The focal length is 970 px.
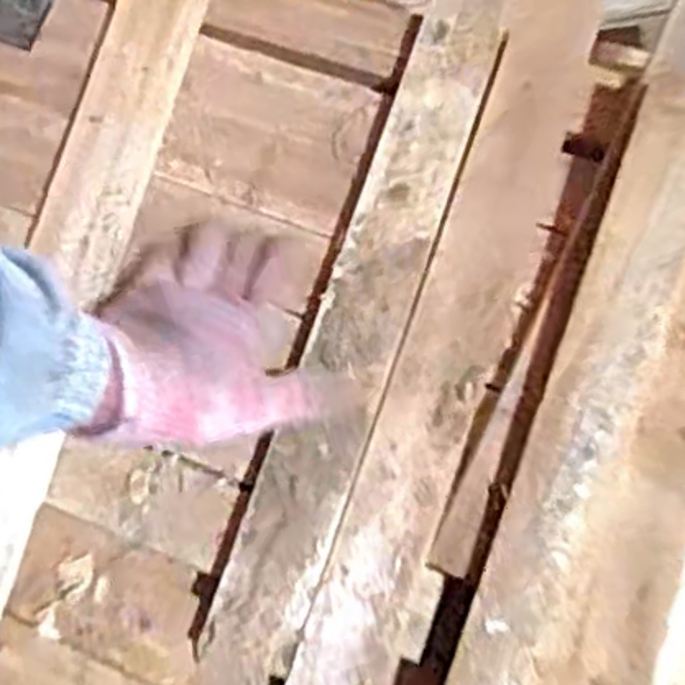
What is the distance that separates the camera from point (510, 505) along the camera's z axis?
0.530 metres

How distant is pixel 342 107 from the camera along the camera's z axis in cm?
62.2

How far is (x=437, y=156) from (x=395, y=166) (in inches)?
1.07

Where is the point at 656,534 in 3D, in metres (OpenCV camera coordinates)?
(0.166, 0.101, 0.515)

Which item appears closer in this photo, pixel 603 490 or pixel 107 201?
pixel 603 490

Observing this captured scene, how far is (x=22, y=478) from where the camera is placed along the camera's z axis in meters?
0.556

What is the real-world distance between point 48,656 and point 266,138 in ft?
1.104

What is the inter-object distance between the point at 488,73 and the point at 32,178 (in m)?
0.295

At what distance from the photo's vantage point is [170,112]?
61.1cm

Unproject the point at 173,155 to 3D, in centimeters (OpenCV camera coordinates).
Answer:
(-10.8, -11.9, 61.5)

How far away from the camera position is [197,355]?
46.9 centimetres

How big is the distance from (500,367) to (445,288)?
5.7 centimetres

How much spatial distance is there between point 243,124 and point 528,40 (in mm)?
188

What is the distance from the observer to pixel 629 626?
514 mm

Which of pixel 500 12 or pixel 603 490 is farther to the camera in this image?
pixel 500 12

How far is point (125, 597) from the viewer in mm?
547

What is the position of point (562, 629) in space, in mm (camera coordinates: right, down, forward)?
(115, 150, 509)

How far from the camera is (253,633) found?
53.2 centimetres

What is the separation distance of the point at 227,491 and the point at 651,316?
0.258 meters

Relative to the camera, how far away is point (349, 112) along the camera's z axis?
62.1cm

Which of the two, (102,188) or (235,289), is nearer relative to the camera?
(235,289)
